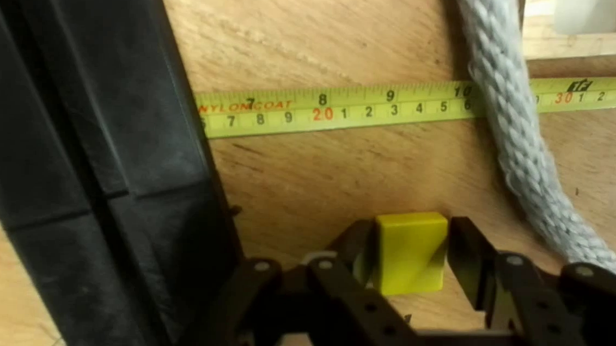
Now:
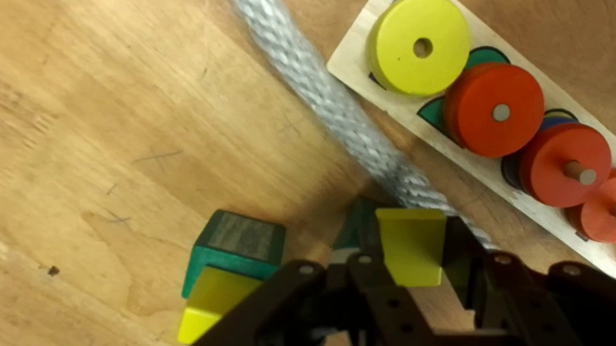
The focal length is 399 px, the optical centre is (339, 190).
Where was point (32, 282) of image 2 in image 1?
out of view
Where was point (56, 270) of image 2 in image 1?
out of view
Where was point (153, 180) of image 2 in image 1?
out of view
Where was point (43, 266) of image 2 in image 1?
out of view
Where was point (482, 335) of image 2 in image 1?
on the gripper
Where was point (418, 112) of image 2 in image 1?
out of view
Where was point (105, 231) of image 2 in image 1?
out of view
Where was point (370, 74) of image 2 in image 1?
out of view
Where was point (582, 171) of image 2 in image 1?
out of view
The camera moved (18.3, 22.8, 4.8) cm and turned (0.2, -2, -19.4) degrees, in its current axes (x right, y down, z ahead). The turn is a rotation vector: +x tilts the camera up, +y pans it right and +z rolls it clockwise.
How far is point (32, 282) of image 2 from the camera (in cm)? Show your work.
In image 1: out of view, so can't triangulate
Estimated depth ~ 20.8 cm
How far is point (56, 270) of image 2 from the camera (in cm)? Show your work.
In image 1: out of view, so can't triangulate
Estimated depth ~ 20.6 cm
